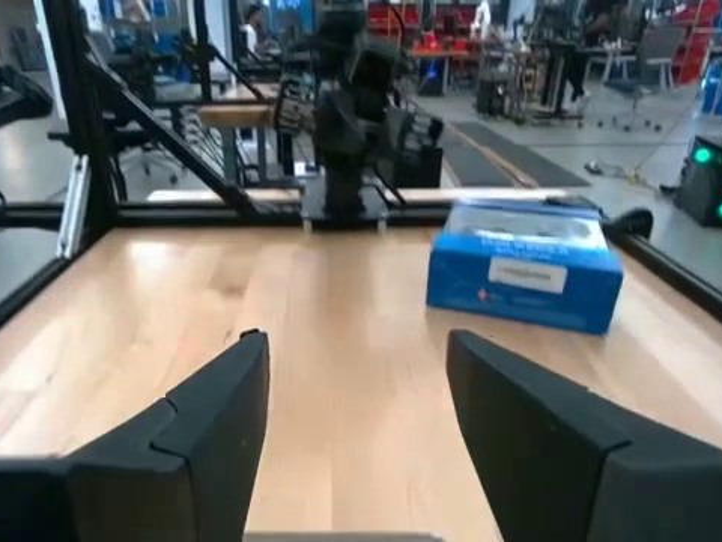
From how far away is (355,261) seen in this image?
59.1cm

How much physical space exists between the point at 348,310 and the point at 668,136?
4.719 m

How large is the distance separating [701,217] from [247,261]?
322.2 centimetres

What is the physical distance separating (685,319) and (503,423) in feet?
1.618

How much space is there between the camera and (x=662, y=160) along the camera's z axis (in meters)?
3.848

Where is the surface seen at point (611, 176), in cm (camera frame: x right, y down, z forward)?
(172.0, -64.9, 350.7)

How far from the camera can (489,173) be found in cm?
326.6

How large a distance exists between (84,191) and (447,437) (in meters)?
0.547

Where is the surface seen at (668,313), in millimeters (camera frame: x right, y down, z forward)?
(300, 42, 500)

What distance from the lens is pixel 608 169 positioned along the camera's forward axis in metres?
3.578

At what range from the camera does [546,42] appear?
456.3 centimetres

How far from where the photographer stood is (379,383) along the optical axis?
15.51 inches

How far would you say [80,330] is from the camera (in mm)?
439

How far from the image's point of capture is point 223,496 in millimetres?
68

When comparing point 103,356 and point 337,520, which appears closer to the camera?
point 337,520

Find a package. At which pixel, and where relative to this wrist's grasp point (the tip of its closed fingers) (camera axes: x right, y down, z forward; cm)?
[525,270], offset (15.0, -2.0, 35.6)

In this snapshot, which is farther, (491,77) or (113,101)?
(491,77)

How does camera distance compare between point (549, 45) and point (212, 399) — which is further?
point (549, 45)
